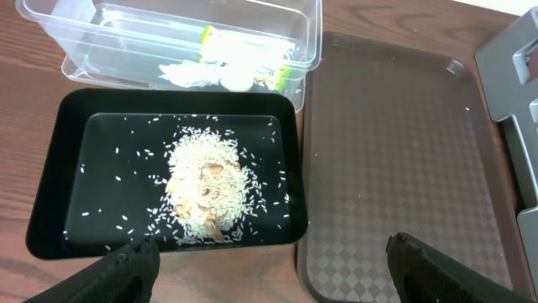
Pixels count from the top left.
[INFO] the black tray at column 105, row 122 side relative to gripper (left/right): left
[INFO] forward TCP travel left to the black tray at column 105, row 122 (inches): 10.0
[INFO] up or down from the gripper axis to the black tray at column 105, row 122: down
